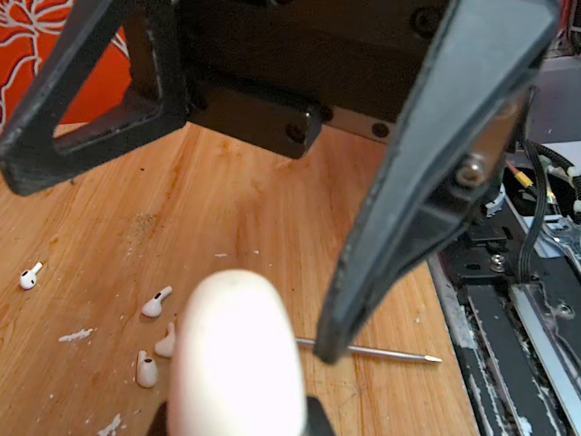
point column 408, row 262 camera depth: 11.5 centimeters.
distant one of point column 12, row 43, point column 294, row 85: Point column 12, row 43.
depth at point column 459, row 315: 36.4 centimeters.
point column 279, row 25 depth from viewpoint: 13.7 centimeters.
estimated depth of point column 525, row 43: 9.5 centimeters.
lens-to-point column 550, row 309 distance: 35.4 centimeters.
